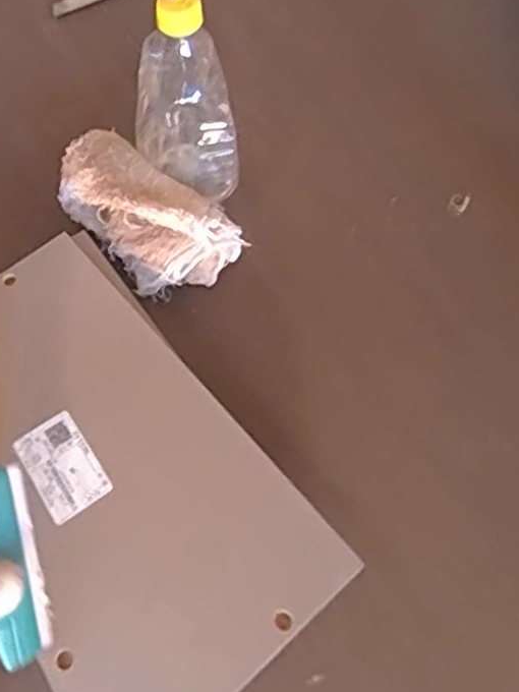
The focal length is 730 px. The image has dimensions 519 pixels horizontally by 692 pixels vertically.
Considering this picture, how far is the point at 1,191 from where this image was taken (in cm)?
57.6

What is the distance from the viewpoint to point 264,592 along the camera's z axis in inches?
17.60

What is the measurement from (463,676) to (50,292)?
1.154ft

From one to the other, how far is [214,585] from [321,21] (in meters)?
0.55

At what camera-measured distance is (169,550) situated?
0.46m

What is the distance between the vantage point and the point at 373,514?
52.7 cm

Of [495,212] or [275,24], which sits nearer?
[495,212]

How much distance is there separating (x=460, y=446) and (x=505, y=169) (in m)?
0.25

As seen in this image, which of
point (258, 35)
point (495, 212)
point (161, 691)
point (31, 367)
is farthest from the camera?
point (258, 35)

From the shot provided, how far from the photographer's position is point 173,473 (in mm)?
471

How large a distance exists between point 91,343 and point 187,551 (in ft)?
0.48

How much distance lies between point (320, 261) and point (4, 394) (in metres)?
0.28

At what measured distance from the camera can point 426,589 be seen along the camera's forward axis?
51.6 centimetres

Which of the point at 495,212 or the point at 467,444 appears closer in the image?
the point at 467,444

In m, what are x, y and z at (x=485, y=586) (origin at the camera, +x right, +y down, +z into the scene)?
(0.137, 0.145, 0.521)

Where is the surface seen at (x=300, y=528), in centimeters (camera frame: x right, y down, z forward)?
(2.1, 10.3, 46.1)

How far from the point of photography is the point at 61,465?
1.513ft

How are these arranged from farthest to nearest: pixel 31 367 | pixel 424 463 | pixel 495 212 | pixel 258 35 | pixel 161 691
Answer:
pixel 258 35, pixel 495 212, pixel 424 463, pixel 31 367, pixel 161 691

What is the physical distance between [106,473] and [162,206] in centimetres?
18.4

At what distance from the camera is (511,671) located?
50.3 cm

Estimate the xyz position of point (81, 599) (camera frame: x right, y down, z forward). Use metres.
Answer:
(-0.104, 0.142, 0.436)

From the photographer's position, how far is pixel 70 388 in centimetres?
48.4

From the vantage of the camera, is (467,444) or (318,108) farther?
(318,108)
